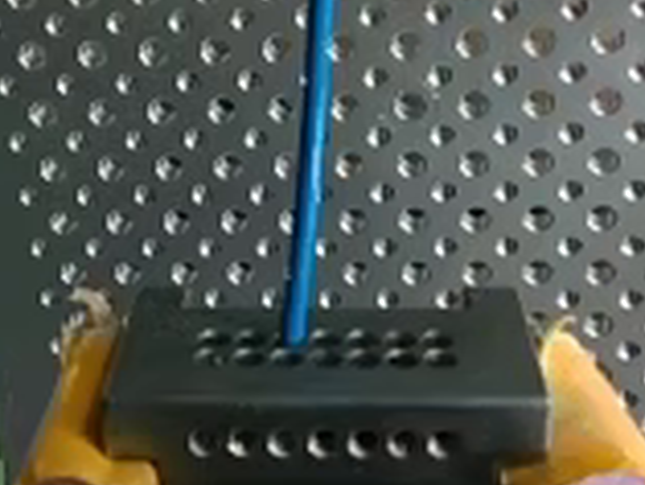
Looking through the camera, the spot at pixel <564, 281> is about 41.0 cm away.
The range from the camera to the spot at pixel <236, 63> is 38.5 cm.
The z-distance from the camera to the spot at pixel <100, 191> is 41.3 cm.
In camera coordinates, the spot at pixel <347, 100> has a depth of 39.1 cm.
Measured from the camera, the spot at pixel <536, 30> is 37.3 cm away.
In this image, the depth of the spot at pixel <384, 224> is roughly 40.7 cm.
Relative to the camera, the spot at pixel <642, 18> sits at a depth of 36.5 cm.
Measured point to point, the spot at pixel <100, 191> and the spot at pixel <536, 30> are 15.2 cm apart.
